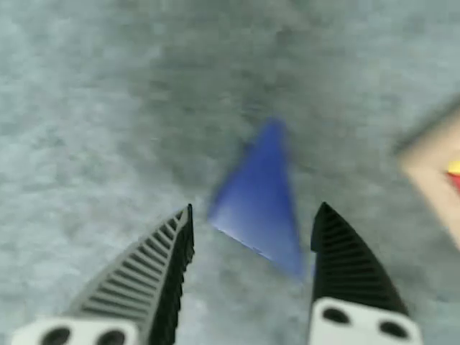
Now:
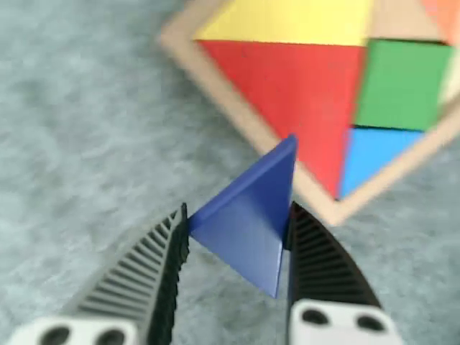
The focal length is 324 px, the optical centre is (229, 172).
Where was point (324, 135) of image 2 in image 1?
out of view
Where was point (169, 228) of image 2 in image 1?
on the gripper
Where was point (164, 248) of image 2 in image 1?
on the gripper
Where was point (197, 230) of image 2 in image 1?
moved
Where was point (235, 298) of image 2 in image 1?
out of view
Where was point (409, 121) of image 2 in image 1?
out of view
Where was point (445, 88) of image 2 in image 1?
out of view
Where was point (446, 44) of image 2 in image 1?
out of view
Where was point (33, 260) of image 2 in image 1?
out of view
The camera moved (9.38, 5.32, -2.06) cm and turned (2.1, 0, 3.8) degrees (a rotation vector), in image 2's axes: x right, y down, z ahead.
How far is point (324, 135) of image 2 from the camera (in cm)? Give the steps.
In image 1: out of view, so can't triangulate
Estimated depth ≈ 15.0 cm
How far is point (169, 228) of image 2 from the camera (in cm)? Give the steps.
In image 1: it moves with the camera, so can't triangulate
Estimated depth ≈ 11.0 cm
